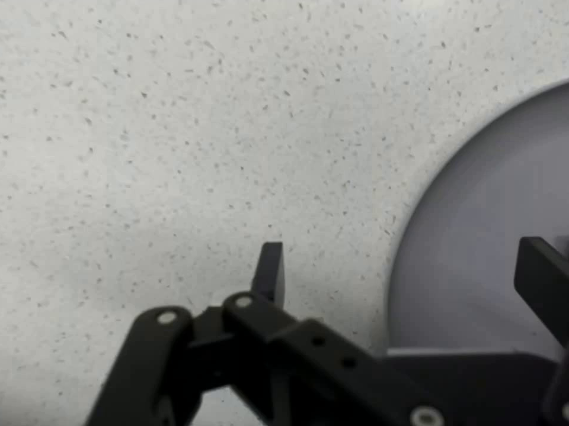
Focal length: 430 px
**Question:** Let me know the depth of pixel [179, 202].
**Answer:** 0.249m.

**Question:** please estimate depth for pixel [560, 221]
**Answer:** Estimated at 0.254m.

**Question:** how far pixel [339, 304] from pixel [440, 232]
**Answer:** Just about 0.075m.

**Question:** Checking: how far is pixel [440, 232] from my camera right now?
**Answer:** Close to 0.254m.

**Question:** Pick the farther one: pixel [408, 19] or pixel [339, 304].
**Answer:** I'd go with pixel [339, 304].

